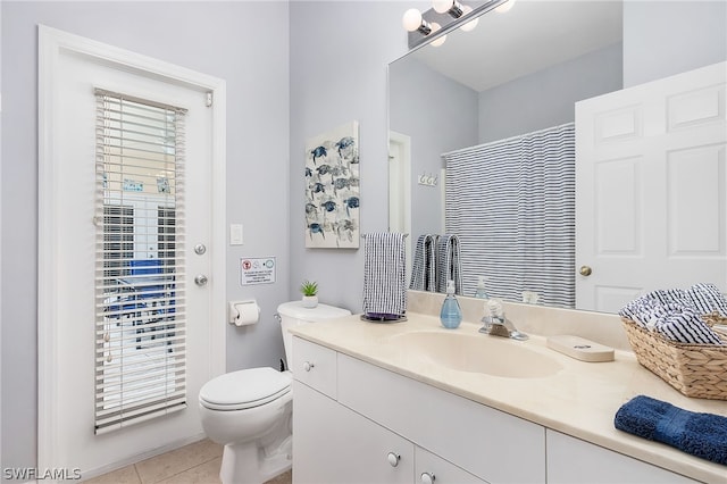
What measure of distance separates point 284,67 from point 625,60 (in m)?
1.93

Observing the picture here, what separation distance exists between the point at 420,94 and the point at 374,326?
3.32 feet

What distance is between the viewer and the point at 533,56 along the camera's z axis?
1.24m

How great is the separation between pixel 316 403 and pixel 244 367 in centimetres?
108

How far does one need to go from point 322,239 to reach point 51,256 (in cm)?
121

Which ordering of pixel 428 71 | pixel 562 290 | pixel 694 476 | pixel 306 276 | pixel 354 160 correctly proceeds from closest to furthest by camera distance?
pixel 694 476 → pixel 562 290 → pixel 428 71 → pixel 354 160 → pixel 306 276

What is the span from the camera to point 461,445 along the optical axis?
793 mm

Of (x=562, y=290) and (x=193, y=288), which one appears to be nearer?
(x=562, y=290)

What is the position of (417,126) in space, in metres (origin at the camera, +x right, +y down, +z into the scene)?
(0.24, -0.51, 1.57)

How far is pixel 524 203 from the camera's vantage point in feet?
4.06

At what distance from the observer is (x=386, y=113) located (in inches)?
66.9

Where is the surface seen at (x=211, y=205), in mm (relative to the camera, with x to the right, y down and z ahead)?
(-858, -209, 2027)

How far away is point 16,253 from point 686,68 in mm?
2378

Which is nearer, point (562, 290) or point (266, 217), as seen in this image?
point (562, 290)

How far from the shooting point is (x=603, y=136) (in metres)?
1.05

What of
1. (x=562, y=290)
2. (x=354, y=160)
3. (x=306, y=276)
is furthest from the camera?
(x=306, y=276)

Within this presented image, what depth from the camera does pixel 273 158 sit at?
227 cm

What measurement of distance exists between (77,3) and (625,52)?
2.20 meters

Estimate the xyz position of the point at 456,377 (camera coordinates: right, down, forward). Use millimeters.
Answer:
(217, 318, 840)

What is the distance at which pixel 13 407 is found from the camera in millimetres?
1479

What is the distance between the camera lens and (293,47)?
2.31 metres

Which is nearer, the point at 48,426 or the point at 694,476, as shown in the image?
the point at 694,476

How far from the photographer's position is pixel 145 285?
1821 millimetres
